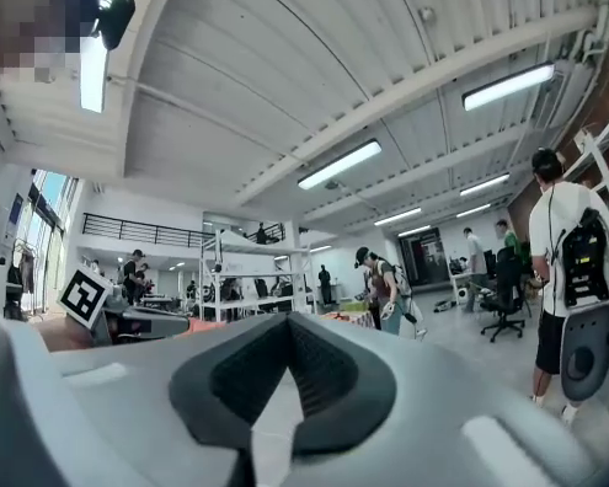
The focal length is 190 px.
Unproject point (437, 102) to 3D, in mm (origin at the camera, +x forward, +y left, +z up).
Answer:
(1575, -1610, 1590)

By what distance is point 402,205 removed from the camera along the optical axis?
474.8 cm

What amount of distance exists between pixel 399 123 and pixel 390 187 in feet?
4.910

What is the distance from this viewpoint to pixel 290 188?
3302 mm

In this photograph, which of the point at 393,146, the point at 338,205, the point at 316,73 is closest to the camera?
the point at 316,73

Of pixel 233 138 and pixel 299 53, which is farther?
pixel 233 138

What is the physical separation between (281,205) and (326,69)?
2.936m

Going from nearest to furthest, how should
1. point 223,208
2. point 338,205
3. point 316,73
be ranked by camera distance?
point 316,73, point 223,208, point 338,205

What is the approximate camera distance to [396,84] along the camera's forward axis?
1.350m

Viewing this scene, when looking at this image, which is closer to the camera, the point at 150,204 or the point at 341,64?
the point at 341,64

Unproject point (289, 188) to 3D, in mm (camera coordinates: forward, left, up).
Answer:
(3294, 266, 1004)

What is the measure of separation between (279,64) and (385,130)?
5.177 ft

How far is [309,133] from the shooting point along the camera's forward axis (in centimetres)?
199.6

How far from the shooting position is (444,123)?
1.904 m

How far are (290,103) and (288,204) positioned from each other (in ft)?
8.144

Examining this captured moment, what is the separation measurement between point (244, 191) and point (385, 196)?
3.113m

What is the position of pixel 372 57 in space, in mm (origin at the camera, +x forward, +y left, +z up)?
(1096, -625, 1566)

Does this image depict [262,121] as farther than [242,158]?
No

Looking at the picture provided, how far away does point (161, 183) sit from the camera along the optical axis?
215.0cm

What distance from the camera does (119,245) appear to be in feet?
17.210

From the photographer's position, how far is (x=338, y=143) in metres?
2.233

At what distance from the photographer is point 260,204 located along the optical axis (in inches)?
141.35

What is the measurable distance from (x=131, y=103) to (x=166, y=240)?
7402mm
